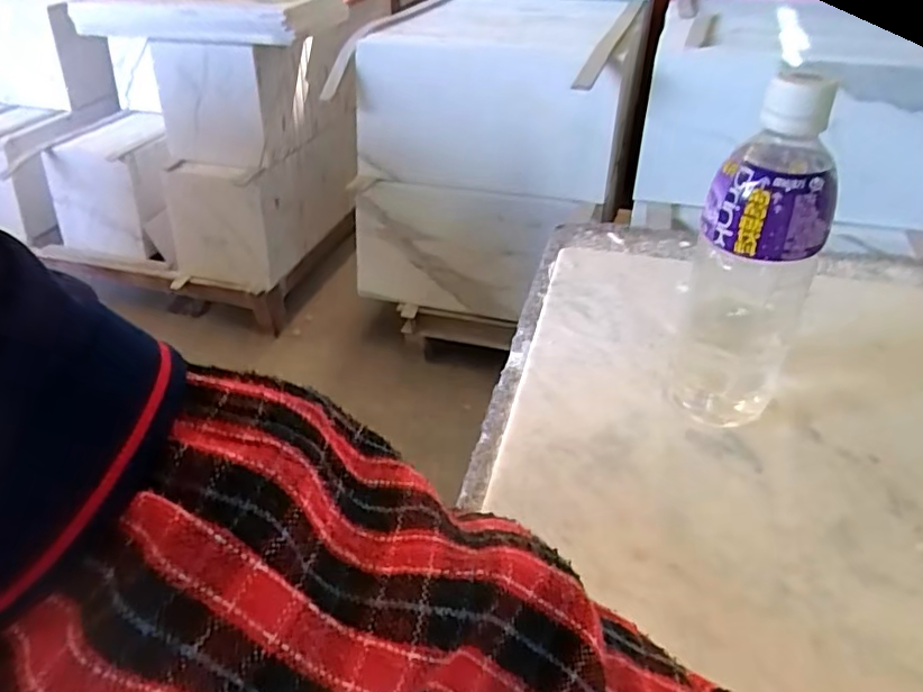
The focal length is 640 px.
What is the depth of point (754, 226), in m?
0.341
